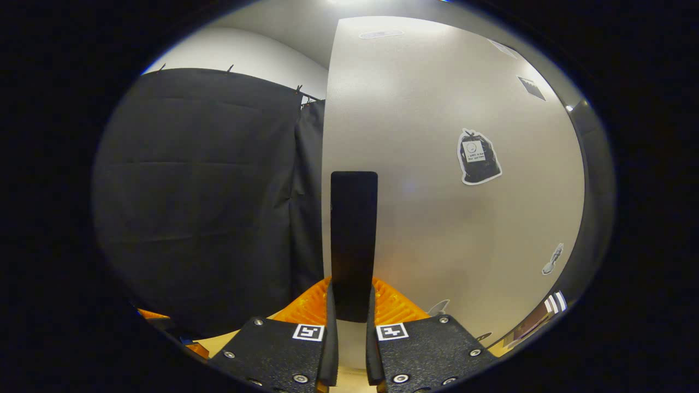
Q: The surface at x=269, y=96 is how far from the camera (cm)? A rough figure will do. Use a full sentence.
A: The camera sees the surface at x=269, y=96 at a depth of 70 centimeters.
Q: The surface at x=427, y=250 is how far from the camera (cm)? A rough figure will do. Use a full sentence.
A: The camera sees the surface at x=427, y=250 at a depth of 15 centimeters.
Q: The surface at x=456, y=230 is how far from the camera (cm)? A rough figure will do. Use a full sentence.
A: The camera sees the surface at x=456, y=230 at a depth of 14 centimeters.
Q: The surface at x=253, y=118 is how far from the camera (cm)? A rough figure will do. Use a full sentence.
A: The camera sees the surface at x=253, y=118 at a depth of 64 centimeters.
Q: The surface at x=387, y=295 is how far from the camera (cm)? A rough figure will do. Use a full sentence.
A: The camera sees the surface at x=387, y=295 at a depth of 10 centimeters.
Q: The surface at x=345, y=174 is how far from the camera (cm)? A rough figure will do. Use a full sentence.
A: The camera sees the surface at x=345, y=174 at a depth of 11 centimeters.
